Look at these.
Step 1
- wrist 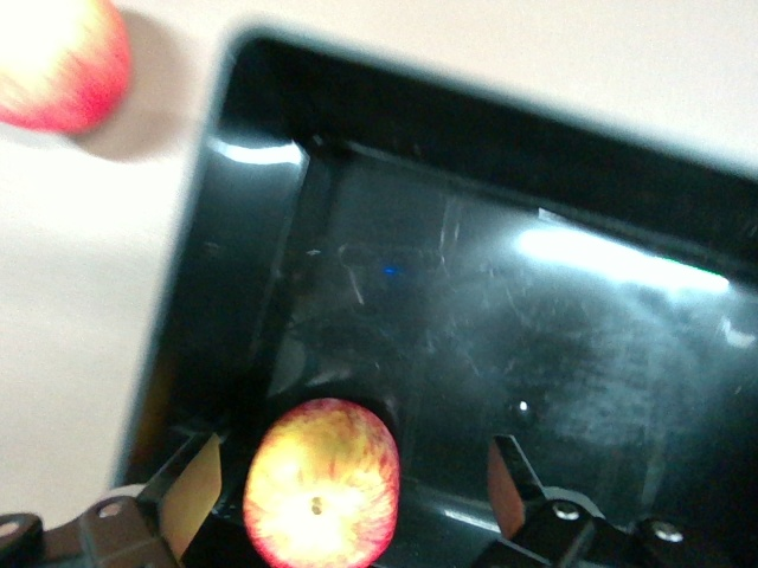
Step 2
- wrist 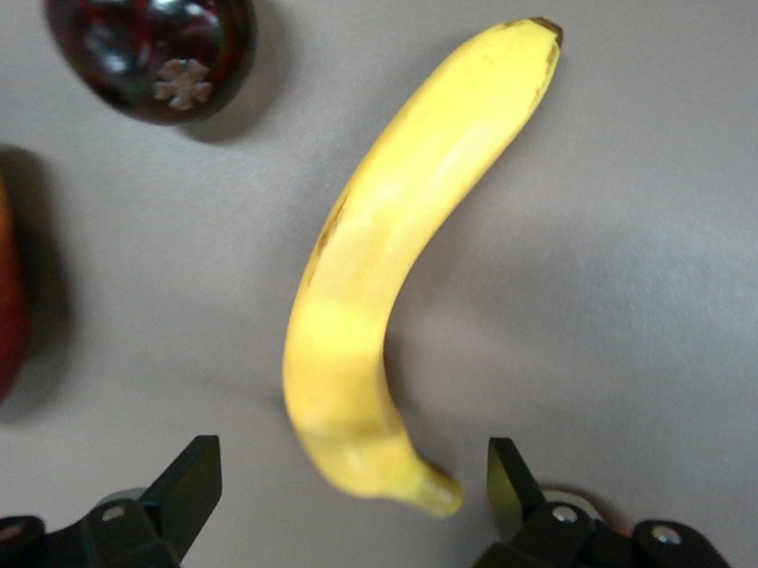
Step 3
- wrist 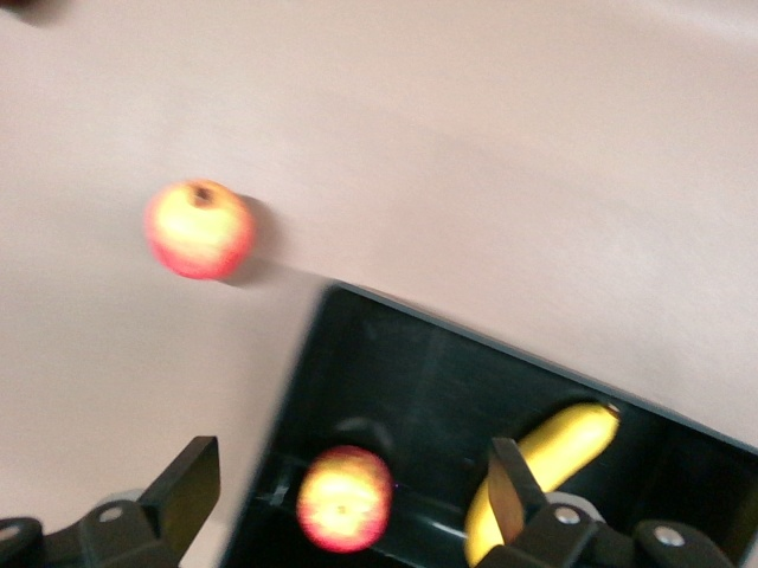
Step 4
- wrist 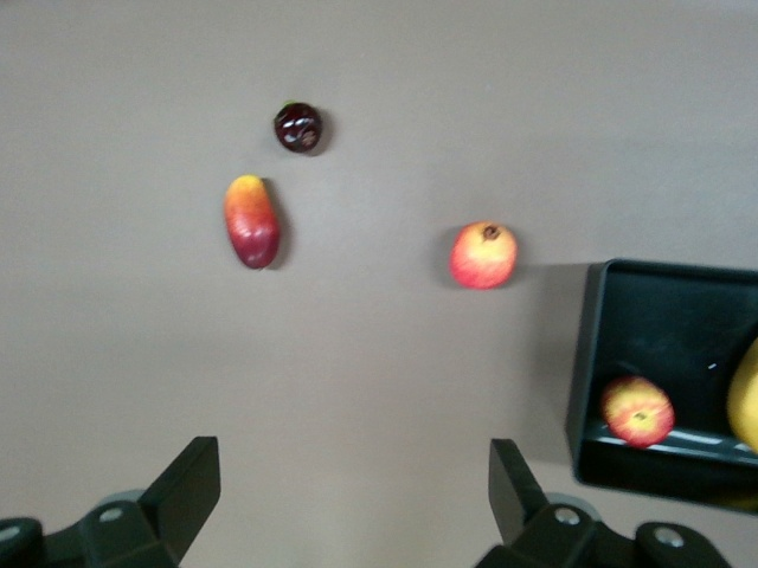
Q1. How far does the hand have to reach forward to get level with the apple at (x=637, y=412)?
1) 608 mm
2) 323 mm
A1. 2) 323 mm

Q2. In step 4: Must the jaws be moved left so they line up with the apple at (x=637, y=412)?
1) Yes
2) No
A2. 2) No

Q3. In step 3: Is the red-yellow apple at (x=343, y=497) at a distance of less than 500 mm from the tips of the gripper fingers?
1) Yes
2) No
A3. 1) Yes

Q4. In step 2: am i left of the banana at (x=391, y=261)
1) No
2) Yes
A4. 2) Yes

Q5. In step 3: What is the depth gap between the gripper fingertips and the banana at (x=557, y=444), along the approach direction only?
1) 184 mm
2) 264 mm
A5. 1) 184 mm

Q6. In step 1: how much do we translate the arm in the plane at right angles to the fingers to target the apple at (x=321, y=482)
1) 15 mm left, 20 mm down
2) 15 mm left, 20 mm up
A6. 1) 15 mm left, 20 mm down

